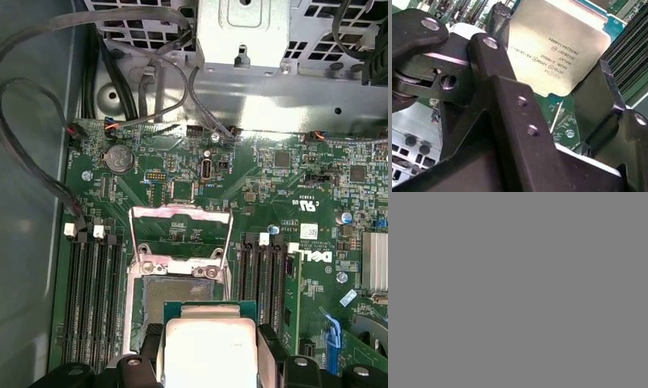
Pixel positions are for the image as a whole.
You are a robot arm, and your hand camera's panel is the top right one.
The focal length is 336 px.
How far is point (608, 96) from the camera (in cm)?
13.2
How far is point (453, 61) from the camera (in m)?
0.10
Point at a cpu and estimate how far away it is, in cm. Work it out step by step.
Position in the image: (558, 48)
Endpoints: (511, 17), (594, 65)
Span in pixels = √((594 - 511)² + (65 - 17)²) = 96 px
Real span ≈ 4.3 cm
Distance from the camera = focal length · real span / span in pixels = 336 · 4.3 / 96 = 15.0 cm
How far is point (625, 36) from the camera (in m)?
0.23
